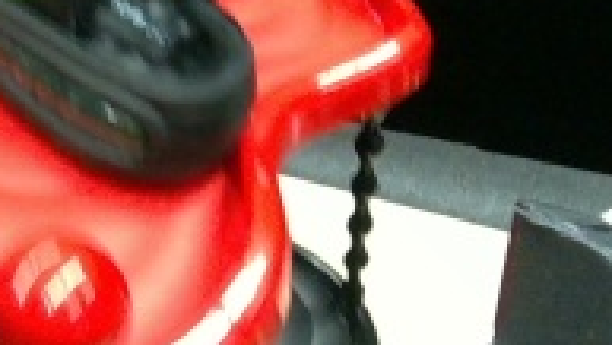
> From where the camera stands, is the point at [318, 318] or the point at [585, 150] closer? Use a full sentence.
The nearer to the camera, of the point at [318, 318] and the point at [585, 150], is the point at [318, 318].
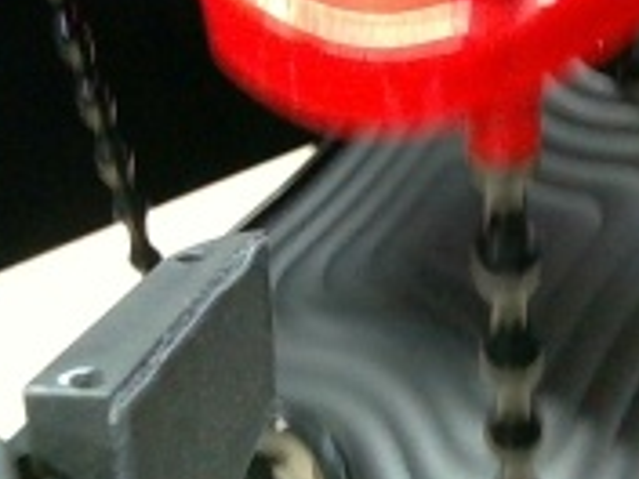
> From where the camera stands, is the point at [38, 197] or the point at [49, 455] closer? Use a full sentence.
The nearer to the camera, of the point at [38, 197] and the point at [49, 455], is the point at [49, 455].
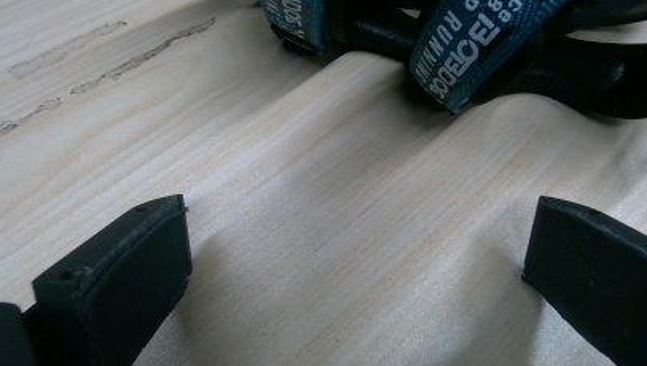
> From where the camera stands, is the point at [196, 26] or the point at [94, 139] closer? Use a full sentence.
The nearer to the camera, of the point at [196, 26] and the point at [94, 139], is the point at [94, 139].
